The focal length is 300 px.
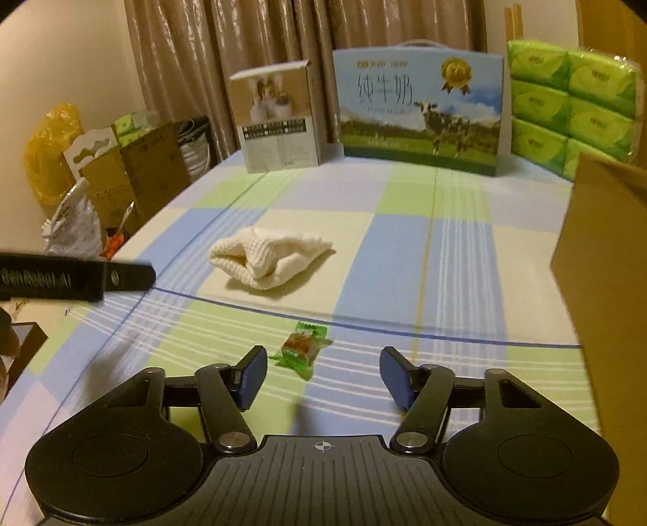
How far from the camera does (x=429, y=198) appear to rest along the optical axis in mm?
376

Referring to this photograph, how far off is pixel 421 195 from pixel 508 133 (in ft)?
1.043

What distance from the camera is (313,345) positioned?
0.224 m

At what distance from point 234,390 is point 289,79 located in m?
0.463

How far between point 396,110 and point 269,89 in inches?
8.04

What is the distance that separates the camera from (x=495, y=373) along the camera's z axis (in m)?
0.081

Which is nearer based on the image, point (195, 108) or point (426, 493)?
point (426, 493)

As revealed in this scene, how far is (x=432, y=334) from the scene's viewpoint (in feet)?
0.728

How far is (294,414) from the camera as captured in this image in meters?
0.188

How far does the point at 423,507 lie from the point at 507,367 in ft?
0.631

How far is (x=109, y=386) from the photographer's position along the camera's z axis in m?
0.211

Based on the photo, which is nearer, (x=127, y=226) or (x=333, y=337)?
(x=333, y=337)

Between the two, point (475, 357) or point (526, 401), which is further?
point (475, 357)

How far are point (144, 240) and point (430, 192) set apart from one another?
41.7cm

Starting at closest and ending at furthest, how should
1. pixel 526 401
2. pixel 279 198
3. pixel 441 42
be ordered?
pixel 526 401 < pixel 279 198 < pixel 441 42

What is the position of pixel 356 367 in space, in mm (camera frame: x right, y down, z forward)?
(24, 62, 210)

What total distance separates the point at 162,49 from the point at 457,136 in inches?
67.12

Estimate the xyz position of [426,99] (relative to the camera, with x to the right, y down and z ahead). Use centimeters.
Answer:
(15.8, -27.4, 38.1)

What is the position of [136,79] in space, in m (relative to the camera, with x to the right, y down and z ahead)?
(-1.120, -1.212, 1.271)

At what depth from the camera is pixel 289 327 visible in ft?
0.807

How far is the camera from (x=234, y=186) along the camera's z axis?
1.579 ft

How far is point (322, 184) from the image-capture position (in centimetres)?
44.2

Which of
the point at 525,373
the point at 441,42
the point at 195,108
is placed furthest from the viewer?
the point at 195,108
